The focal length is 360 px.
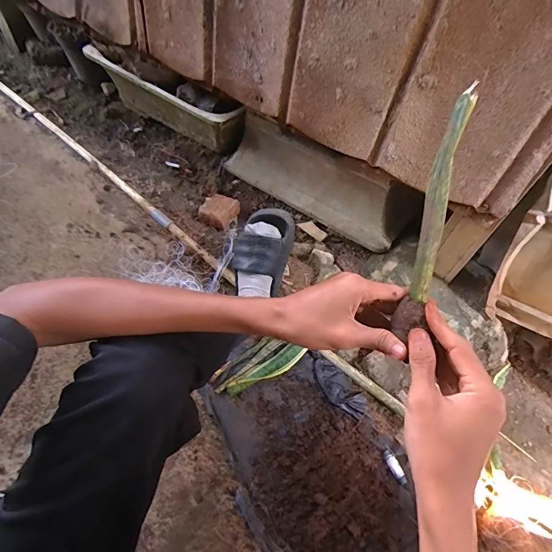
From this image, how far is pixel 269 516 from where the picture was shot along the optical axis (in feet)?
1.987

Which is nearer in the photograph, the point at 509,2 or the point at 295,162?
the point at 509,2

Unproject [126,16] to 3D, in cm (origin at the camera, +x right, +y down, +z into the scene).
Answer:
(-36.8, -64.0, 87.8)

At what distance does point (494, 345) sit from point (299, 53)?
71.3 cm

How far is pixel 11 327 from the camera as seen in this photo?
0.300 m

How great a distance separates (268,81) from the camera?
0.706 meters

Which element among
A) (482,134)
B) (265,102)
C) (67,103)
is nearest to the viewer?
(482,134)

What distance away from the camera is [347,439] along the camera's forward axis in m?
0.684

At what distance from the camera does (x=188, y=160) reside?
1120 millimetres

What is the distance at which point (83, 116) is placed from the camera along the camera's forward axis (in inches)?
52.60

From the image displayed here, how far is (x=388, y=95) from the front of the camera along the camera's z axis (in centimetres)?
57.6

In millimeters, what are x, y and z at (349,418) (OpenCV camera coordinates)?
(147, 287, 715)

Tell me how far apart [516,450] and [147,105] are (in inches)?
55.57

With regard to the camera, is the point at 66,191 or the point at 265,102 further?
the point at 66,191

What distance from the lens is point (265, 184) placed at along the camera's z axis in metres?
1.037

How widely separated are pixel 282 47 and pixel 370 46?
163 mm

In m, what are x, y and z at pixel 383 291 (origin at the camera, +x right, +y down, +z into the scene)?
(0.096, 0.014, 0.318)

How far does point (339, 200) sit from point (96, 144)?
854 mm

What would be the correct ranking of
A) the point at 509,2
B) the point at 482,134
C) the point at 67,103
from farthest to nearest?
the point at 67,103 → the point at 482,134 → the point at 509,2

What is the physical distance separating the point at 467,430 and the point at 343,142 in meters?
0.563

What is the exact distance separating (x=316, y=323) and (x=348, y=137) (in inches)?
18.80

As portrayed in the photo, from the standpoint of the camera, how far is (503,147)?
1.763 feet

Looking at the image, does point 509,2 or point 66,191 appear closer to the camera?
point 509,2
